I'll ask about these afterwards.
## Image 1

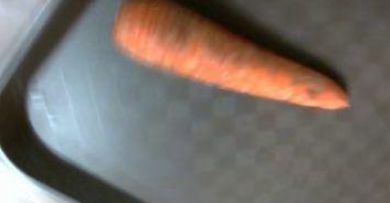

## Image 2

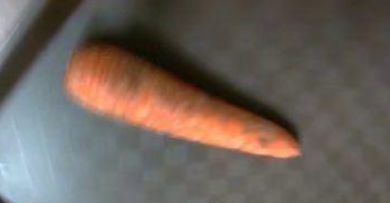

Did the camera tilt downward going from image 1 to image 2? No.
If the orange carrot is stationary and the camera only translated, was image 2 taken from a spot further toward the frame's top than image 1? Yes.
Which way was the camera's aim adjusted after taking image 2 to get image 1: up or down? Down.
